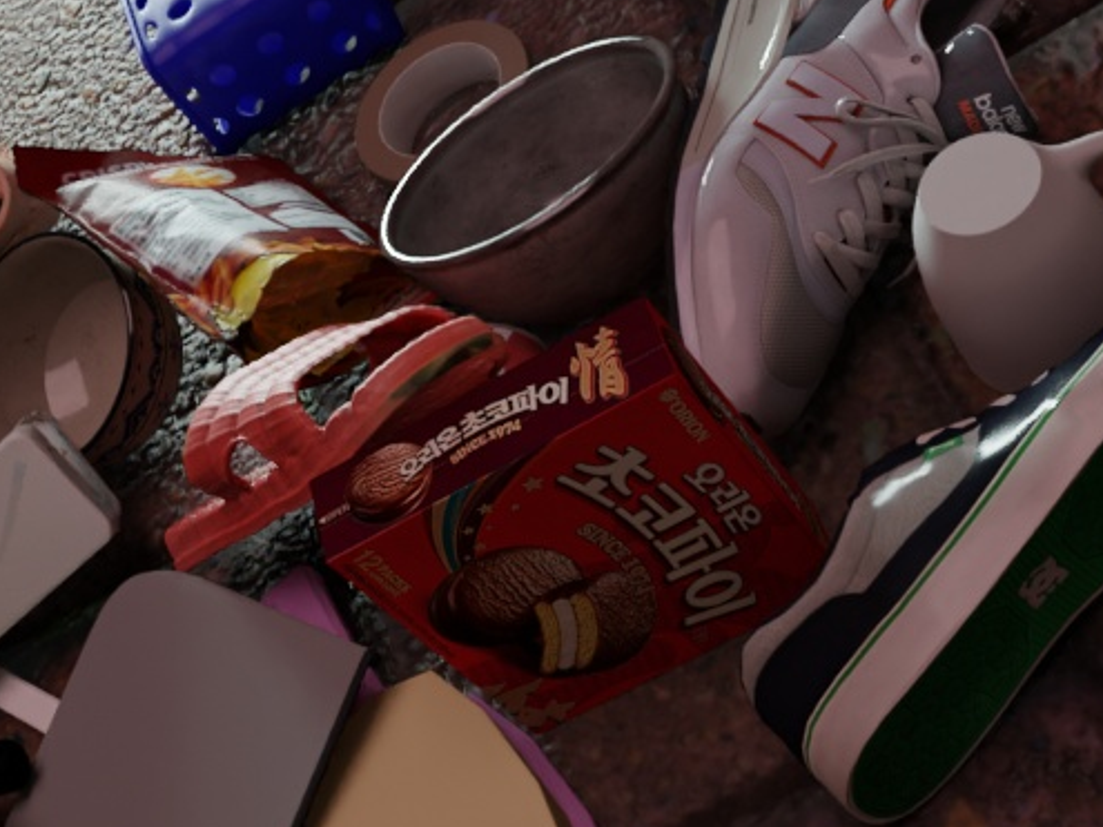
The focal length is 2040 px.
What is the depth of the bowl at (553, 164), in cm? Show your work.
Edge pixels: (389, 195), (672, 193)
Physical size across the line of sight ≈ 11.9 cm
Apparent size = √((672 - 389)² + (195 - 193)²) = 283 px
Depth = focal length · physical size / apparent size = 2040 · 11.9 / 283 = 85.8 cm
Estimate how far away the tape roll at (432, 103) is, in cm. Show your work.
Edge pixels: (358, 156), (506, 28)
Physical size across the line of sight ≈ 9.3 cm
Apparent size = √((506 - 358)² + (156 - 28)²) = 196 px
Depth = focal length · physical size / apparent size = 2040 · 9.3 / 196 = 96.8 cm
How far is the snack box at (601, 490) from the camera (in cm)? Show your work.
Edge pixels: (391, 618), (756, 434)
Physical size across the line of sight ≈ 14.5 cm
Apparent size = √((756 - 391)² + (618 - 434)²) = 409 px
Depth = focal length · physical size / apparent size = 2040 · 14.5 / 409 = 72.3 cm
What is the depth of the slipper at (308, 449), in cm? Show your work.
Edge pixels: (173, 565), (529, 333)
Physical size across the line of sight ≈ 16.8 cm
Apparent size = √((529 - 173)² + (565 - 333)²) = 425 px
Depth = focal length · physical size / apparent size = 2040 · 16.8 / 425 = 80.6 cm
